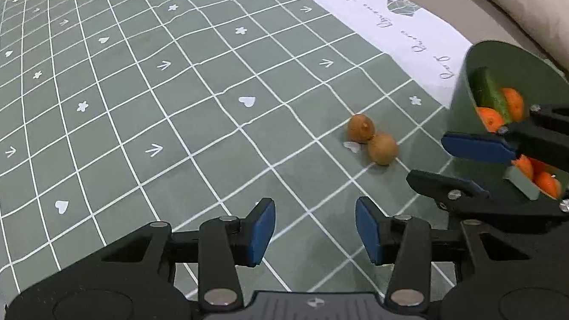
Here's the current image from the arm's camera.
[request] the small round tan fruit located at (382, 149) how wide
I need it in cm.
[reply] Maybe 2.6 cm.
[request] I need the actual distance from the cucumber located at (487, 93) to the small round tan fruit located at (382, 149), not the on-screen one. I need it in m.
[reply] That's roughly 0.128 m.
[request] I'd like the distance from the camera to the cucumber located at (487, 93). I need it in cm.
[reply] 28.3 cm.
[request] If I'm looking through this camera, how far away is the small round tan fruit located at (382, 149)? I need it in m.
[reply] Somewhere near 0.262 m.
